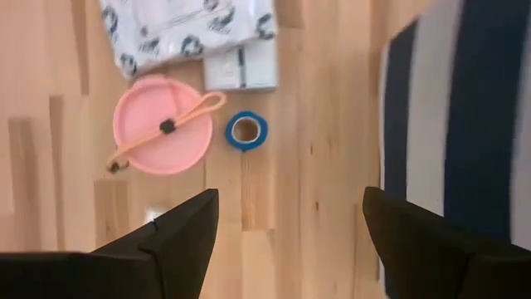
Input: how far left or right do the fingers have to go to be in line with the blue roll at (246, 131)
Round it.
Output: left by 4 cm
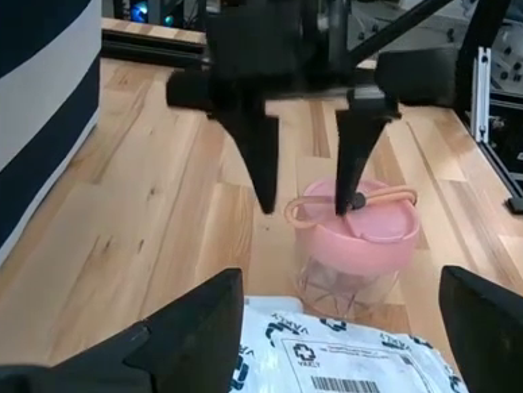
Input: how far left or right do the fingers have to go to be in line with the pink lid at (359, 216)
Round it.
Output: right by 3 cm
